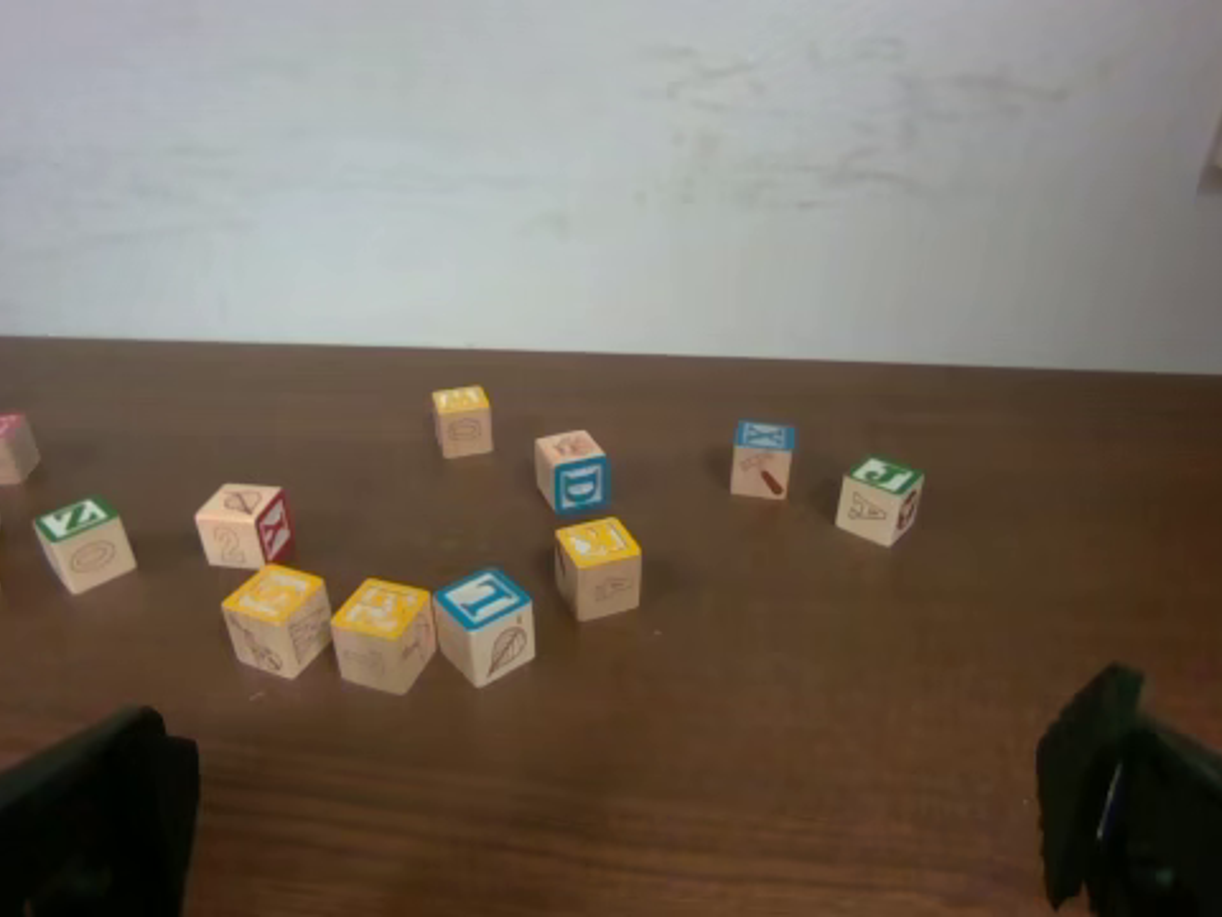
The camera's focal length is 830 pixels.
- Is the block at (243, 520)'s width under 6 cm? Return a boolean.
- true
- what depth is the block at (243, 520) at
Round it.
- 39 cm
